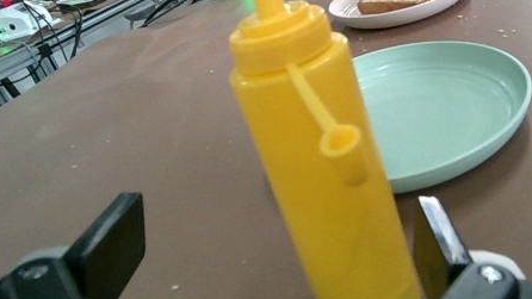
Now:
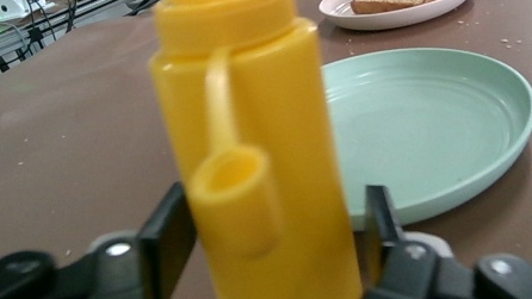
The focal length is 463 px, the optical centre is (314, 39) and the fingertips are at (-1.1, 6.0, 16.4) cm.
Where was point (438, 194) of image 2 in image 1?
[453, 160]
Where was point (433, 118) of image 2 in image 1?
[444, 101]
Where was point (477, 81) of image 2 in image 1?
[480, 67]
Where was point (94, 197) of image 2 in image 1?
[154, 188]
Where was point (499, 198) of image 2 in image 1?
[505, 160]
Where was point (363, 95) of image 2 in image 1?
[381, 86]
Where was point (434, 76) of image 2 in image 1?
[442, 66]
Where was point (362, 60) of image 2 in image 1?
[376, 55]
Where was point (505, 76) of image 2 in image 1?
[504, 62]
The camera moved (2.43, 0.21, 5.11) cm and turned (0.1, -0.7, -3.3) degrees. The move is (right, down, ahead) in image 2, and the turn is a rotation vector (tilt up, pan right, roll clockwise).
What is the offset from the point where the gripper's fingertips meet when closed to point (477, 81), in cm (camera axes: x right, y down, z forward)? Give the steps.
Match in image 1: (480, 67)
Lens distortion: small
Corrected for the turn = (480, 67) rotated by (-0.1, 0.7, 3.3) degrees = (485, 78)
Parallax in x = 485 - 477 = 8 px, too small to triangulate
Depth by eye ~ 32.8 cm
Right of the camera = (x - centre x) * depth / focal length = (477 - 314) * 32.8 / 463 = 11.5 cm
Down from the camera = (y - centre y) * depth / focal length = (81 - 39) * 32.8 / 463 = 3.0 cm
Offset = (right, down, depth) - fingertips = (11.5, 3.0, 32.8) - (-1.1, 6.0, 16.4) = (12.6, -3.0, 16.4) cm
Between the fingers? no
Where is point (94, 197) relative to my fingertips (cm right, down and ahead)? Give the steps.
Match in image 1: (154, 188)
Lens distortion: small
Corrected for the turn = (154, 188) rotated by (-0.1, 0.7, 3.3) degrees = (152, 179)
Parallax in x = 152 - 94 = 58 px
Pixels from centre = 152 - 314 = -162 px
Depth = (focal length * move right - pixels from centre * move ahead) / parallax = (463 * 2.43 - (-162) * 5.11) / 58 = (1125.09 - (-827.82)) / 58 = 1952.91 / 58 = 33.7 cm
Right of the camera ~ -16.2 cm
Down from the camera ~ 11.7 cm
Offset = (right, down, depth) - fingertips = (-16.2, 11.7, 33.7) - (-1.1, 6.0, 16.4) = (-15.1, 5.7, 17.3) cm
Between the fingers? no
